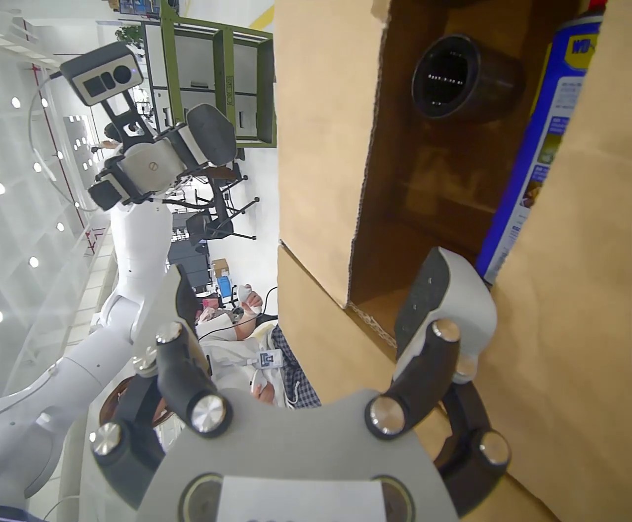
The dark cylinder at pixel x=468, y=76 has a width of 47 mm.
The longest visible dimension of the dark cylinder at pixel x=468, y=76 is 76 mm.
